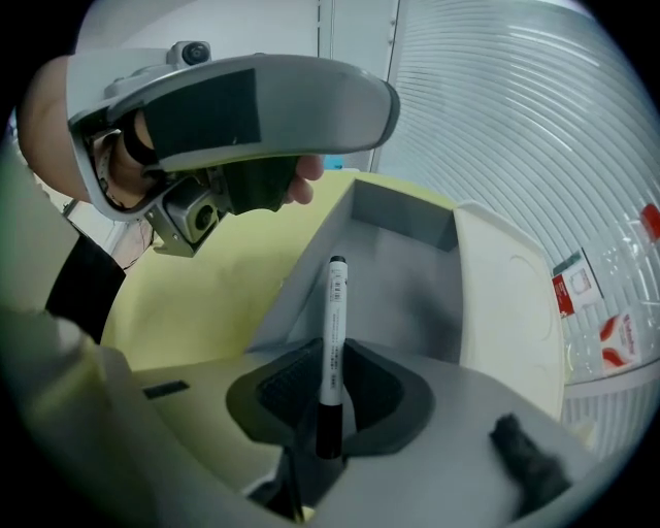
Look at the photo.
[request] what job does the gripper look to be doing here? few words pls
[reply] handling a marker at an open box
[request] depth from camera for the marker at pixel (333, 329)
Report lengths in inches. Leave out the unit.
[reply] 4.0
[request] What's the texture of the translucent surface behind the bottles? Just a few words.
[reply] ribbed, with parallel ridges
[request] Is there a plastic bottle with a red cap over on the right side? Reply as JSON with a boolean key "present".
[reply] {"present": true}
